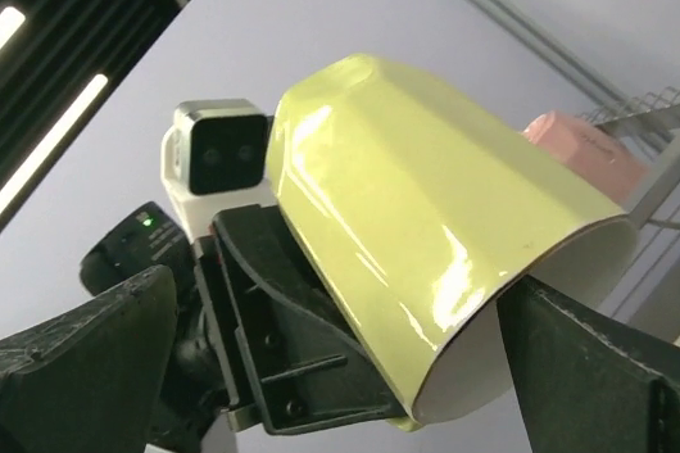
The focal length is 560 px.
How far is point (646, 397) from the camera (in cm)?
7.7
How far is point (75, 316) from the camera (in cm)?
10.6
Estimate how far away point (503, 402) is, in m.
0.87
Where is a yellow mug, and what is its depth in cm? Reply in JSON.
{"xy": [431, 208], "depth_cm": 14.0}
